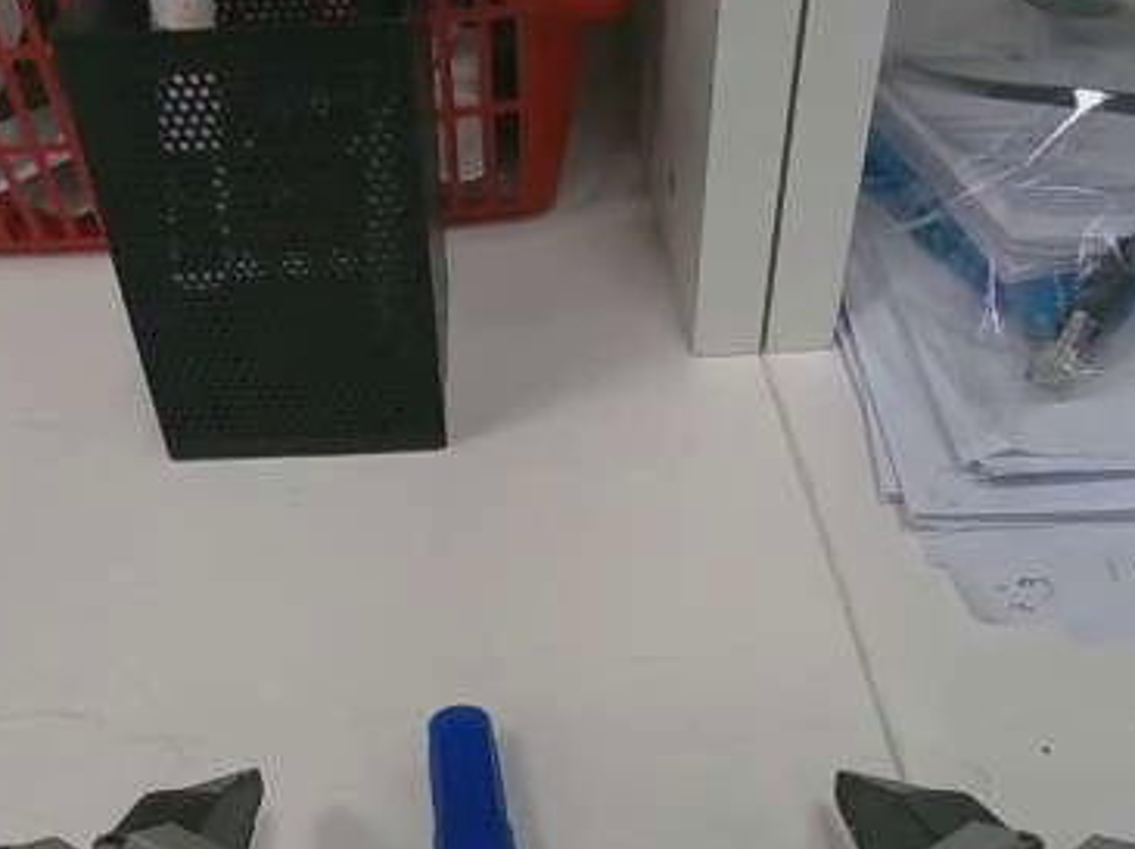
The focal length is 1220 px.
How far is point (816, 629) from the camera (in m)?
0.261
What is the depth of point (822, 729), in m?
0.242
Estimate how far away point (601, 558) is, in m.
0.279
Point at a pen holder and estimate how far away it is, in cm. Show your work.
Pixel: (262, 163)
Opposite edges: (99, 200), (434, 176)
Apparent size = sqrt((434 - 99)^2 + (200 - 176)^2) = 336 px
Real size ≈ 7.2 cm
Distance from the camera = focal length * real size / apparent size = 1220 * 7.2 / 336 = 26.1 cm
